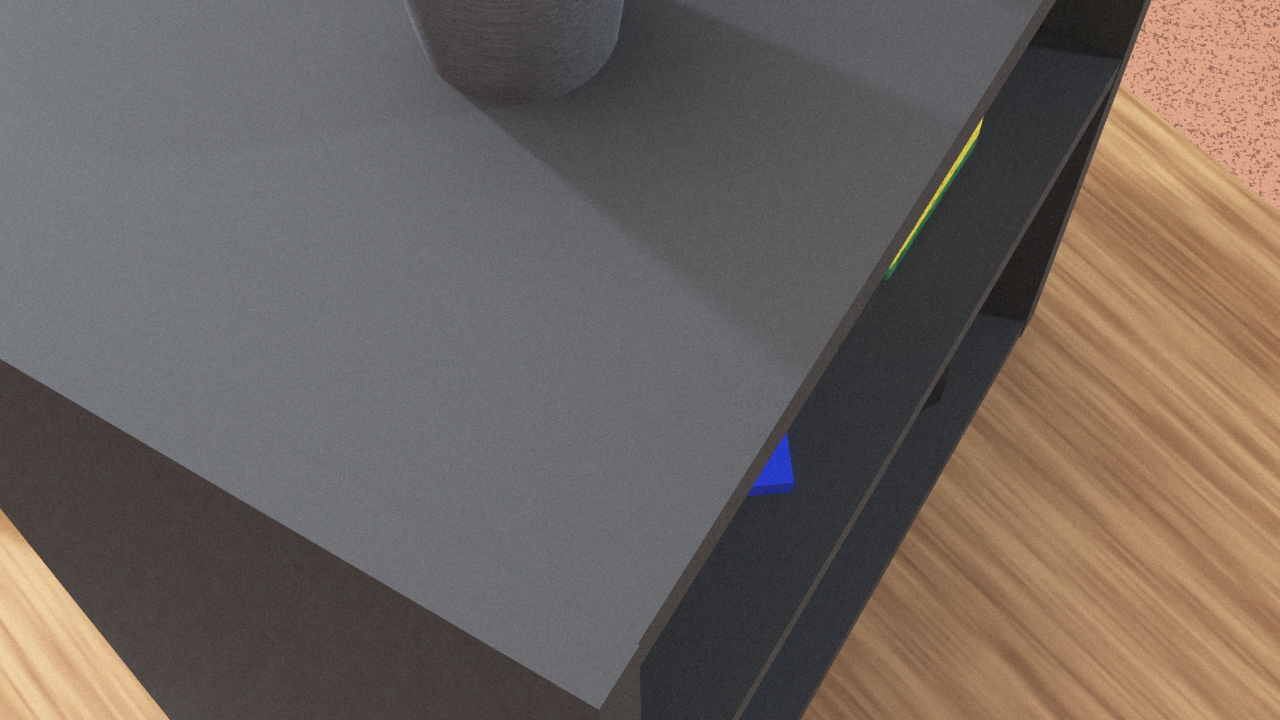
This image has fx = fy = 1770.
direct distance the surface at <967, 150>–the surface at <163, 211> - 312mm
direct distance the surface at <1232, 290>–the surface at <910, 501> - 196mm
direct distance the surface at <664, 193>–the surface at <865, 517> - 396mm
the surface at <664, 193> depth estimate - 382mm
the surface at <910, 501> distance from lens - 756mm
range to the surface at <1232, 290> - 822mm
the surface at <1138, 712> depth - 726mm
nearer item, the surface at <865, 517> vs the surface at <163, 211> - the surface at <163, 211>
